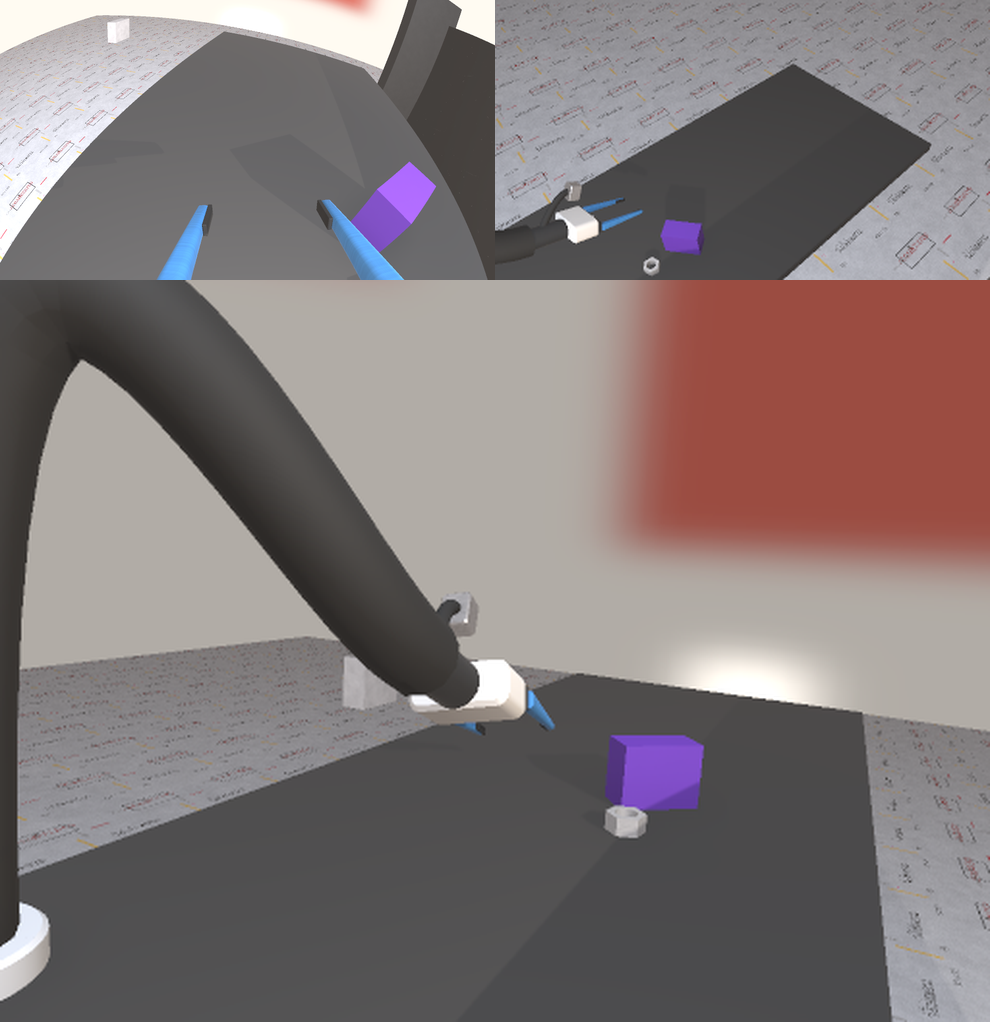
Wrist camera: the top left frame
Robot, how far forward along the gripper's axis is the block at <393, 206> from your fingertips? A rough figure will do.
0.01 m.
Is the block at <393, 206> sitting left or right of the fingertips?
Right.
